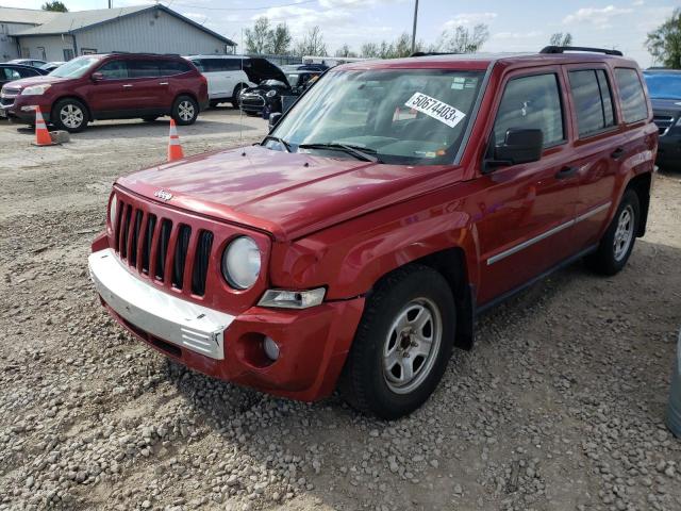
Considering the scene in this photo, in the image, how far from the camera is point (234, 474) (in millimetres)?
2520

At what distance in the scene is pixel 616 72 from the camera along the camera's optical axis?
458 centimetres

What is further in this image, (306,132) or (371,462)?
(306,132)

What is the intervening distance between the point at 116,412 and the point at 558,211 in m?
3.02

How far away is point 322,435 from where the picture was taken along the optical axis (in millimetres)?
2803

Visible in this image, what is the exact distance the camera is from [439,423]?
2928 millimetres

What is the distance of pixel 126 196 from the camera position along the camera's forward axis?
3008mm

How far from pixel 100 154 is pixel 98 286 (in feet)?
26.5

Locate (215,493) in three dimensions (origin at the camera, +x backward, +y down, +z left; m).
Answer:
(-2.41, 1.04, 0.55)

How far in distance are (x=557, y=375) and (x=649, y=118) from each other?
3019mm

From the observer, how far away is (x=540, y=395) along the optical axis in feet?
10.5

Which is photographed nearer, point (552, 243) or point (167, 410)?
point (167, 410)

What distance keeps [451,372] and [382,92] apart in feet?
5.98

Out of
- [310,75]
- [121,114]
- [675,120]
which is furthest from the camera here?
[310,75]

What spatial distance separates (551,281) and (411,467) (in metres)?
2.87

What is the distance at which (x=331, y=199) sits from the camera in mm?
2521

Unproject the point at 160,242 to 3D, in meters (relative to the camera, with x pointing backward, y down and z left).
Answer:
(-2.69, -0.06, 0.88)

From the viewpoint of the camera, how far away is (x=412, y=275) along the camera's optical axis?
2668 millimetres

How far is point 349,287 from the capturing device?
239 cm

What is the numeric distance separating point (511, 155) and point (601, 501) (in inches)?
68.2

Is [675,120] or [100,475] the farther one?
[675,120]

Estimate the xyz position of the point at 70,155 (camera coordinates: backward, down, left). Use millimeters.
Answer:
(-9953, -1793, 4862)

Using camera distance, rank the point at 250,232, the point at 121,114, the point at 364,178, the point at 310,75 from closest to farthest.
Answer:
the point at 250,232 → the point at 364,178 → the point at 121,114 → the point at 310,75
